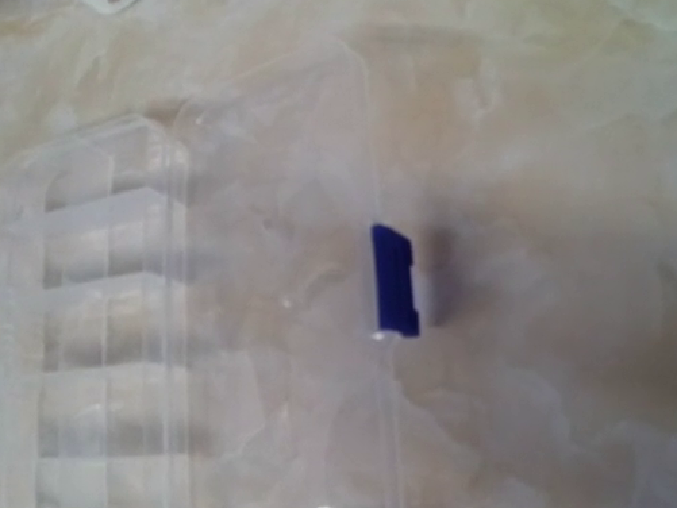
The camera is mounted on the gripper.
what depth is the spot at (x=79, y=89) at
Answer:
24.8 cm
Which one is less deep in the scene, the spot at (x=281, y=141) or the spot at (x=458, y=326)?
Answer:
the spot at (x=458, y=326)
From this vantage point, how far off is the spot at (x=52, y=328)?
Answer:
22.2 cm
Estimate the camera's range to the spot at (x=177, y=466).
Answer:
19.0 cm
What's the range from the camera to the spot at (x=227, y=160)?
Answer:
21.1 cm
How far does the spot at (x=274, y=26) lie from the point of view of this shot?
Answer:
21.8 cm
